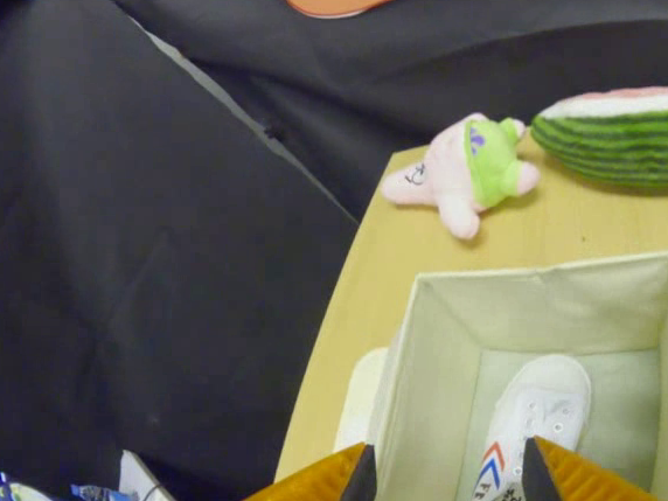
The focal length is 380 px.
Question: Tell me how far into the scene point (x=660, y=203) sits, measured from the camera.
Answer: Point (x=660, y=203) sits about 13.1 inches away.

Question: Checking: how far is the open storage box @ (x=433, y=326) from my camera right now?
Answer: Estimated at 10.4 inches.

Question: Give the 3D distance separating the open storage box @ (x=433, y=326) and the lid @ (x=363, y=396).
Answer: ~8.9 inches

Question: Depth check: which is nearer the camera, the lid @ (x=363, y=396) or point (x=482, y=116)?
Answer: Pretty sure it's the lid @ (x=363, y=396).

